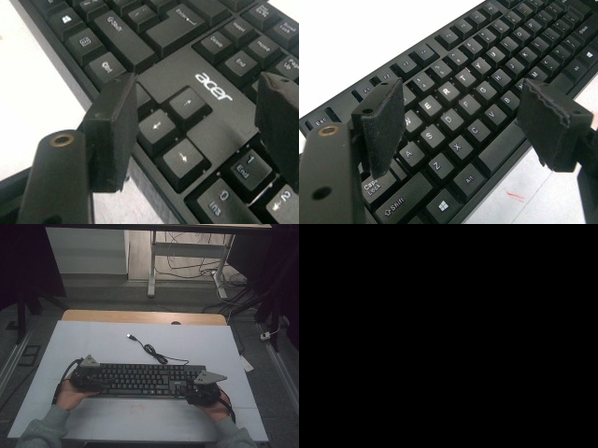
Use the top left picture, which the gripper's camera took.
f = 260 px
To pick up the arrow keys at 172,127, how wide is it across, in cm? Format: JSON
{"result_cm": 1.6}
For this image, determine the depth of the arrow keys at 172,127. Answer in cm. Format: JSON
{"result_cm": 12.1}
